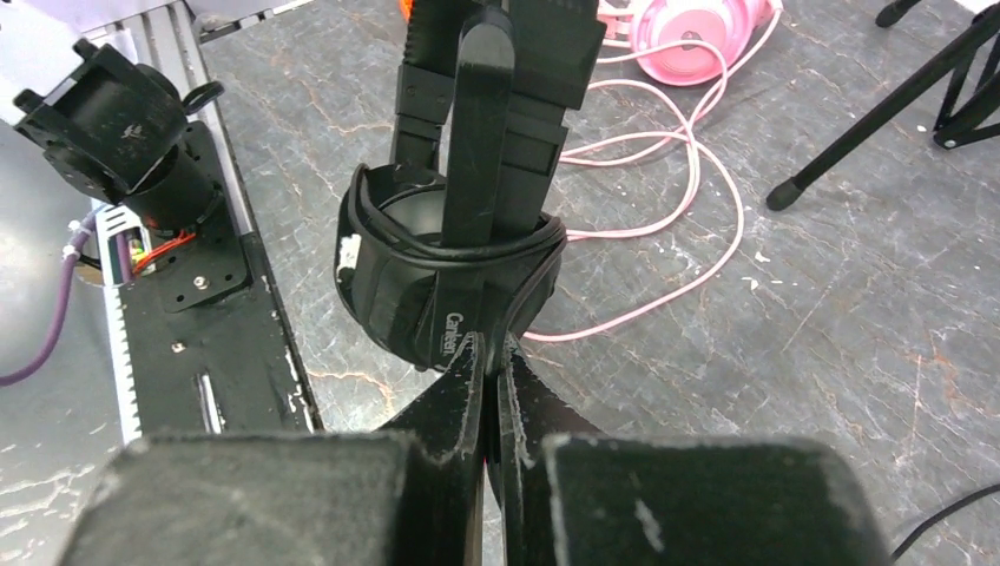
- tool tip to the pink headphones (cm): 38.2
